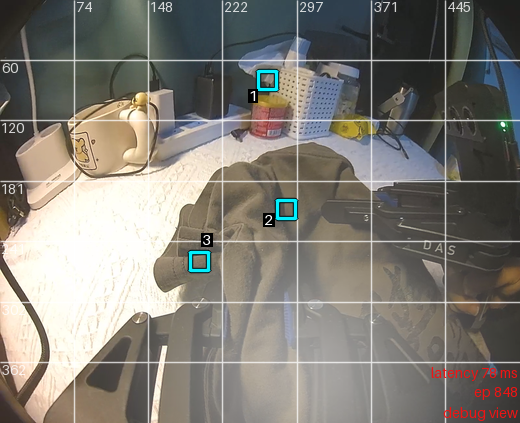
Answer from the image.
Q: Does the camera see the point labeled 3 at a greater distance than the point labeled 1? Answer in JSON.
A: {"value": false}
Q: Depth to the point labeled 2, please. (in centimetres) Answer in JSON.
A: {"value_cm": 13.9}
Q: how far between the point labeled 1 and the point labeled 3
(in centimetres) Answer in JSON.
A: {"value_cm": 31.1}
